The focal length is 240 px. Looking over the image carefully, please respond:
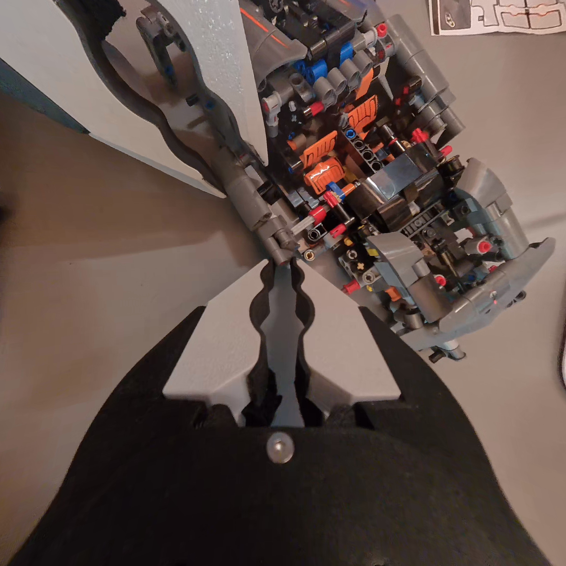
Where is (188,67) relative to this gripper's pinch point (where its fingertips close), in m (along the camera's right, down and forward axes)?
(-0.070, -0.143, 0.022)

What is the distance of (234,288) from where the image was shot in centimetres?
10.4

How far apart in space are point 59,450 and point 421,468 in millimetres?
202

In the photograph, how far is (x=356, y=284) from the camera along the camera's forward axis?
0.471ft

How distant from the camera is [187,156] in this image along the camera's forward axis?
0.379 ft

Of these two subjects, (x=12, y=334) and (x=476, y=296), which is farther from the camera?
(x=12, y=334)

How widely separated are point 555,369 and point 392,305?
0.419 ft

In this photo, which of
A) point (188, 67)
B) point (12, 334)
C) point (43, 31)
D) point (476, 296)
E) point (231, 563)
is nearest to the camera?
point (231, 563)

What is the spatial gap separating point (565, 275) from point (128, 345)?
0.305 m

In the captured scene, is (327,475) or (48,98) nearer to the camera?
(327,475)

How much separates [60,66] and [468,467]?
0.521 feet

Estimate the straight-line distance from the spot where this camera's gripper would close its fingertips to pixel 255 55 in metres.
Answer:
0.101

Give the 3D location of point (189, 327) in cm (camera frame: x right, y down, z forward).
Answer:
(-3.3, 1.6, 8.3)

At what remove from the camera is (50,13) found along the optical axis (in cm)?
6.9

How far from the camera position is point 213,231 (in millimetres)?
163

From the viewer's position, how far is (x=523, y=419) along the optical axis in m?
0.157

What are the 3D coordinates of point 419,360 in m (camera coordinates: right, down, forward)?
(0.042, 0.024, 0.073)

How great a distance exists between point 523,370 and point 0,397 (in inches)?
13.29

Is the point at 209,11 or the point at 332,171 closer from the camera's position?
the point at 209,11

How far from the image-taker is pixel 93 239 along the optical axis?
0.522ft

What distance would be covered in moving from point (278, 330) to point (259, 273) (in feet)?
0.188

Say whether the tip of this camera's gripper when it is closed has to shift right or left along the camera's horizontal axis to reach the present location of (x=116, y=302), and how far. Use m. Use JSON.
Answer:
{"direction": "left", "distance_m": 0.110}

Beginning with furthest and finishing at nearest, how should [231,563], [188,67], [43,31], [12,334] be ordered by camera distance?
[188,67]
[12,334]
[43,31]
[231,563]

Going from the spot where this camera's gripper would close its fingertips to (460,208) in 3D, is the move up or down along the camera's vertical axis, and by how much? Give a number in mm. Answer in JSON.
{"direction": "up", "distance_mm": 26}

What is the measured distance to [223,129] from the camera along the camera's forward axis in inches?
5.33

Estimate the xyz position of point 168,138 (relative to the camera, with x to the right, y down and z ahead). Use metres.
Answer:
(-0.051, -0.065, 0.106)

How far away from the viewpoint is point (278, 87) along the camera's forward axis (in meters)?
0.116
